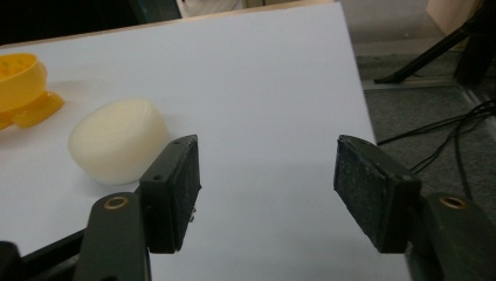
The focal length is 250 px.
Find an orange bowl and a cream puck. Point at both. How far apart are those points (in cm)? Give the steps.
Orange bowl: pixel (20, 88), depth ~ 23.7 cm
Cream puck: pixel (117, 141), depth ~ 16.3 cm
Offset across the image ~ 13.9 cm
Depth offset = 23.7 - 16.3 = 7.4 cm
Total distance = sqrt(offset across the image**2 + depth offset**2) = sqrt(13.9**2 + 7.4**2) = 15.7 cm
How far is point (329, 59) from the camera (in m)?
0.24
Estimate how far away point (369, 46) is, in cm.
129.8
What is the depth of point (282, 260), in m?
0.12
